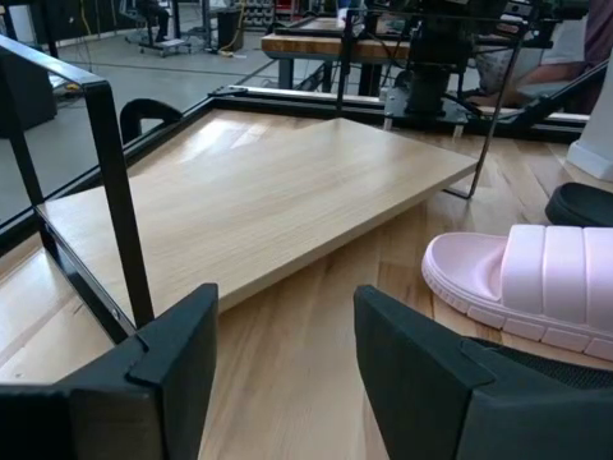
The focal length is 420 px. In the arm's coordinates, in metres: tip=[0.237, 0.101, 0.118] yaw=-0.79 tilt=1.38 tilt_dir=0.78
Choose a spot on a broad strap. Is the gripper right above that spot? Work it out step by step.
Broad strap: at (567, 263)
Going straight down, the gripper lands: below the image
Gap right in the image ≈ 0.193 m
Gap up in the image ≈ 0.137 m
Image right, in the arm's axes = (cos(yaw), sin(yaw)) = (cos(-0.79), sin(-0.79)) = (0.704, -0.710)
Image up, in the arm's axes = (-sin(yaw), cos(yaw)) = (0.710, 0.704)
Move = gap right × image right + gap up × image up = 0.193 × (0.704, -0.710) + 0.137 × (0.710, 0.704) = (0.233, -0.041) m
New position = tip + move = (0.237, 0.101) + (0.233, -0.041) = (0.470, 0.060) m
Distance to move = √(0.233² + (-0.041)²) = 0.237 m
Lined up (within 0.02 m)? 0.237 ≥ 0.02, so no
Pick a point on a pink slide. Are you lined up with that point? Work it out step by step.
Pink slide: at (551, 283)
Going straight down, the gripper lands: below the image
Gap right in the image ≈ 0.183 m
Gap up in the image ≈ 0.130 m
Image right, in the arm's axes = (cos(yaw), sin(yaw)) = (cos(-0.79), sin(-0.79)) = (0.704, -0.710)
Image up, in the arm's axes = (-sin(yaw), cos(yaw)) = (0.710, 0.704)
Move = gap right × image right + gap up × image up = 0.183 × (0.704, -0.710) + 0.130 × (0.710, 0.704) = (0.221, -0.038) m
New position = tip + move = (0.237, 0.101) + (0.221, -0.038) = (0.458, 0.063) m
Distance to move = √(0.221² + (-0.038)²) = 0.224 m
Lined up (within 0.02 m)? 0.224 ≥ 0.02, so no
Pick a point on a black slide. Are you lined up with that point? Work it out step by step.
Black slide: at (581, 206)
Going straight down, the gripper lands: below the image
Gap right in the image ≈ 0.304 m
Gap up in the image ≈ 0.271 m
Image right, in the arm's axes = (cos(yaw), sin(yaw)) = (cos(-0.79), sin(-0.79)) = (0.704, -0.710)
Image up, in the arm's axes = (-sin(yaw), cos(yaw)) = (0.710, 0.704)
Move = gap right × image right + gap up × image up = 0.304 × (0.704, -0.710) + 0.271 × (0.710, 0.704) = (0.406, -0.025) m
New position = tip + move = (0.237, 0.101) + (0.406, -0.025) = (0.643, 0.076) m
Distance to move = √(0.406² + (-0.025)²) = 0.407 m
Lined up (within 0.02 m)? 0.407 ≥ 0.02, so no
